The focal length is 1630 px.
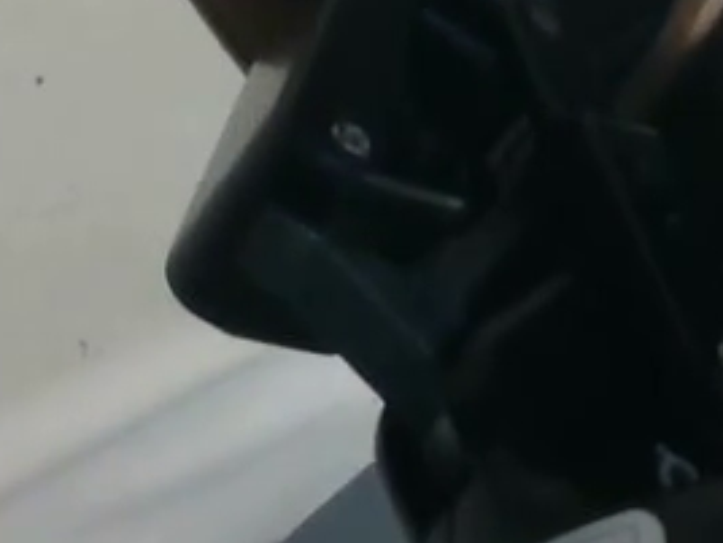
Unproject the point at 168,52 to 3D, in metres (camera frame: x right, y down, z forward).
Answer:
(-0.058, -0.066, 0.498)

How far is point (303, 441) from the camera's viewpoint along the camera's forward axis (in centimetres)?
79.4

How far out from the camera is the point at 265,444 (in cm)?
78.4

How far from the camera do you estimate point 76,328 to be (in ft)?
1.939

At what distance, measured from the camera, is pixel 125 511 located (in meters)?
0.747

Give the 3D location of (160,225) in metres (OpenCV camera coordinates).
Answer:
(-0.070, -0.016, 0.574)

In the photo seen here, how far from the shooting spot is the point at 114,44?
18.91 inches

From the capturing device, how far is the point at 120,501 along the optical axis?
2.407ft

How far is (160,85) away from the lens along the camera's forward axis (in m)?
0.510

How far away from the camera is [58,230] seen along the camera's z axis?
53.5 cm

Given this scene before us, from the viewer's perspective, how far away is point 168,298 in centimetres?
61.5

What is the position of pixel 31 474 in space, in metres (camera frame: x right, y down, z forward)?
(-0.130, 0.080, 0.658)

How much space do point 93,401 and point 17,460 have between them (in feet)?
0.118
